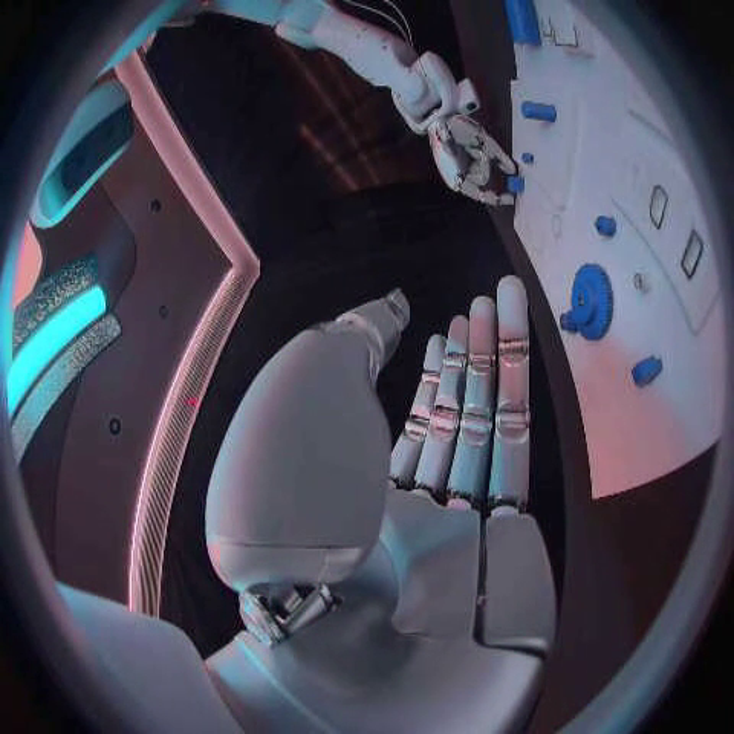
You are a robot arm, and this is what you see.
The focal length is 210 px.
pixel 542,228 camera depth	20.7 centimeters
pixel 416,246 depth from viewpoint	82.2 centimeters
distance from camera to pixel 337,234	114.8 centimeters
